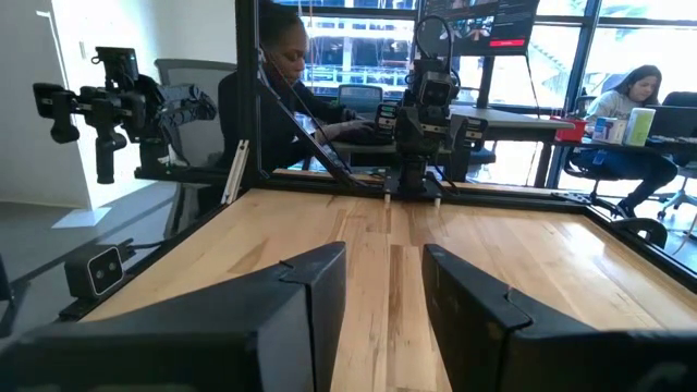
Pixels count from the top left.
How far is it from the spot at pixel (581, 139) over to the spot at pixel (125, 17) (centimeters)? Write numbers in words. three hundred forty-six centimetres
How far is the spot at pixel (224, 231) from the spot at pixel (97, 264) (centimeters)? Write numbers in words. twenty-one centimetres
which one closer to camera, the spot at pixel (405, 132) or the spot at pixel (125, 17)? the spot at pixel (405, 132)
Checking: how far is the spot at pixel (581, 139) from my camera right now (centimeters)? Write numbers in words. two hundred twenty-three centimetres
